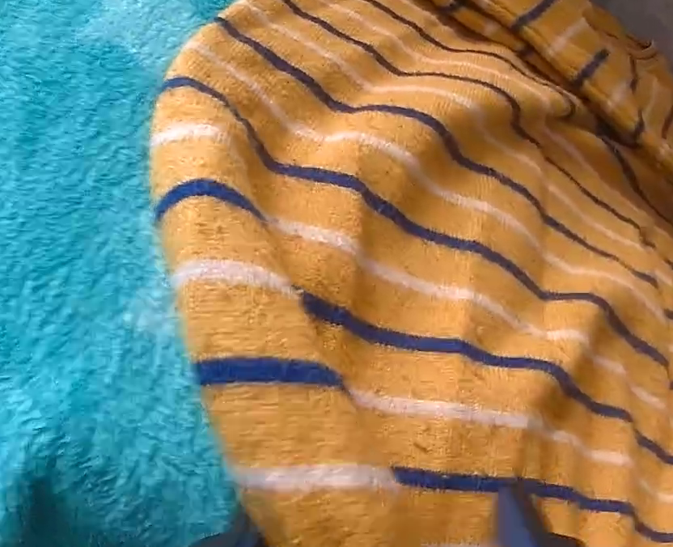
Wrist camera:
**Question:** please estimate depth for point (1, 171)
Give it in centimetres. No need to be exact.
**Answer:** 12

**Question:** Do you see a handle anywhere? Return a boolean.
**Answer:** False

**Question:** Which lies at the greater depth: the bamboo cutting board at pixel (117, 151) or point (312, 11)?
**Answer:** Not in this picture

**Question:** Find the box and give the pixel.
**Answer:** Not found

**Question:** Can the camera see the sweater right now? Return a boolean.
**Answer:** True

